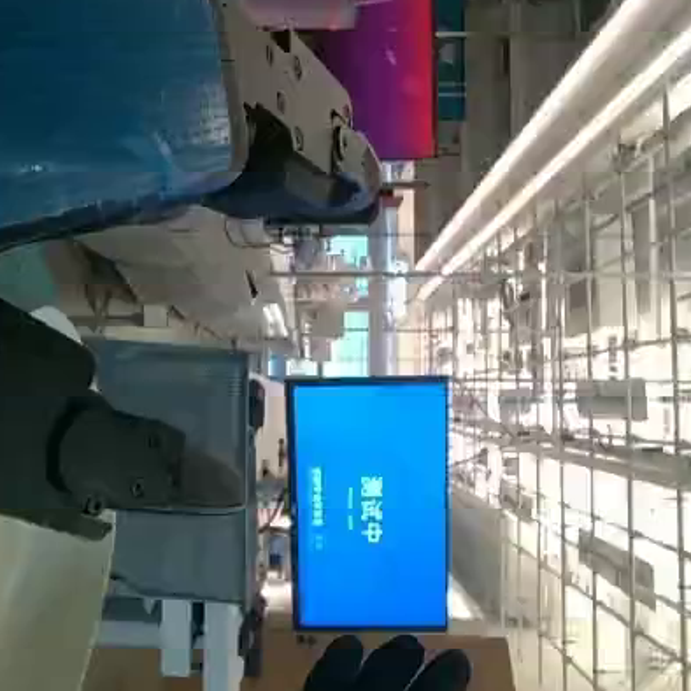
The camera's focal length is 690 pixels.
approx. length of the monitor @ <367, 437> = 0.62 meters
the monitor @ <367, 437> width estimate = 0.38 meters
